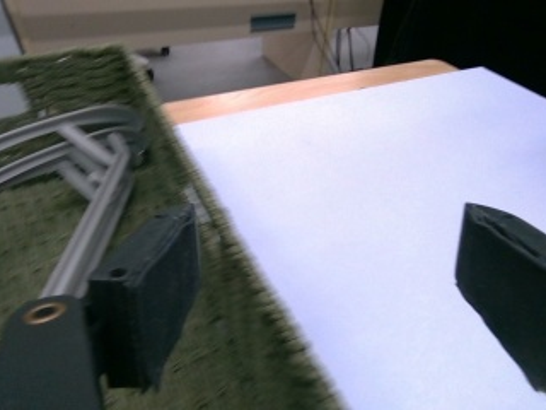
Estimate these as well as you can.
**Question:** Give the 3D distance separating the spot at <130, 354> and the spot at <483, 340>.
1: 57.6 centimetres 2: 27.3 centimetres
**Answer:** 2: 27.3 centimetres

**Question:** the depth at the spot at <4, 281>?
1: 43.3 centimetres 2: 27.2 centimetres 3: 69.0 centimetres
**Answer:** 2: 27.2 centimetres

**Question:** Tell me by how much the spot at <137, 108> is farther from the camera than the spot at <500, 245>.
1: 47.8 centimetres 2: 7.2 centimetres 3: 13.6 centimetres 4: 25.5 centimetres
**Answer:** 4: 25.5 centimetres

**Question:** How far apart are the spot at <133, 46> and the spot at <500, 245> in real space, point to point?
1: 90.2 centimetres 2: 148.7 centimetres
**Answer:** 2: 148.7 centimetres

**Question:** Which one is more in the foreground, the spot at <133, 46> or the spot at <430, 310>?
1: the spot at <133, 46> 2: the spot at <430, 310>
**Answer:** 2: the spot at <430, 310>

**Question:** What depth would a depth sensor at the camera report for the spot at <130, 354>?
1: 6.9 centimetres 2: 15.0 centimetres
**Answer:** 1: 6.9 centimetres

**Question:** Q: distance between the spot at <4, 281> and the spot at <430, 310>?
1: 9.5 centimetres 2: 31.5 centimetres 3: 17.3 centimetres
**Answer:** 2: 31.5 centimetres

